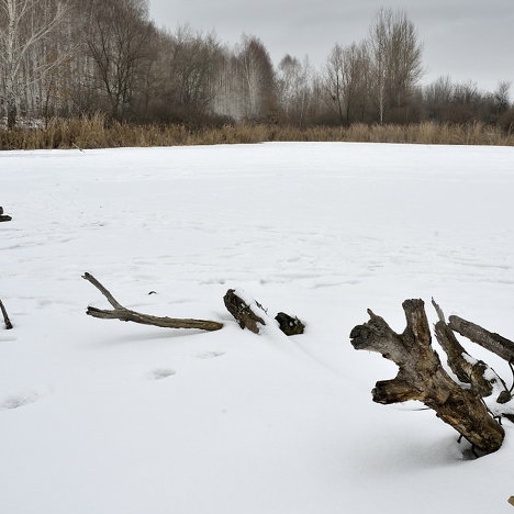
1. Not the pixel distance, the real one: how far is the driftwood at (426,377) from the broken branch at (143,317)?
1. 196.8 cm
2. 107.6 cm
1. 196.8 cm
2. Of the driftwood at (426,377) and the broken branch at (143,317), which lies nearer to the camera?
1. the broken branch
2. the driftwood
2. the driftwood
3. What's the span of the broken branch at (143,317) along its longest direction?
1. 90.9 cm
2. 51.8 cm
1. 90.9 cm
